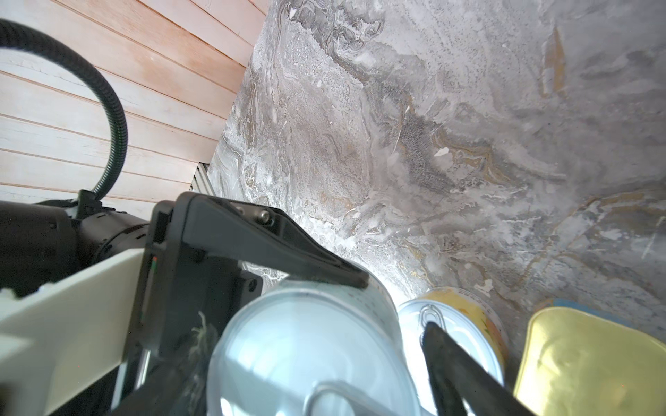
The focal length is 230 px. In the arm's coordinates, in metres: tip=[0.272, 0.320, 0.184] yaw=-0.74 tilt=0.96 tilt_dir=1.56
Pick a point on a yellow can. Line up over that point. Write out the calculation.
Yellow can: at (454, 296)
Spot straight below the gripper: (414, 297)
Error right in the picture ≈ 0.021 m
Error up in the picture ≈ -0.001 m
Picture right, in the arm's axes = (cos(yaw), sin(yaw)) = (cos(-0.74), sin(-0.74)) = (0.738, -0.674)
Picture up, in the arm's axes = (-sin(yaw), cos(yaw)) = (0.674, 0.738)
Move = error right × picture right + error up × picture up = 0.021 × (0.738, -0.674) + (-0.001) × (0.674, 0.738) = (0.015, -0.015) m
Goal = tip + move = (0.272, 0.320) + (0.015, -0.015) = (0.287, 0.305) m
Distance to move = √(0.015² + (-0.015)²) = 0.021 m
Lined up before the move (within 0.02 m)? 0.021 ≥ 0.02, so no
